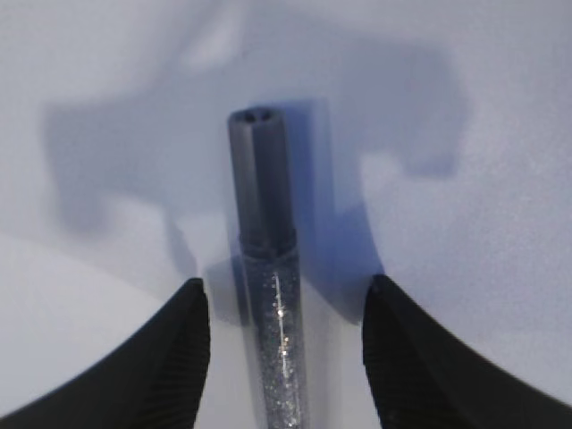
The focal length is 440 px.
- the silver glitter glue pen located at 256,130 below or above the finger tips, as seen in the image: above
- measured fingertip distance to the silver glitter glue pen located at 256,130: 0.051 m
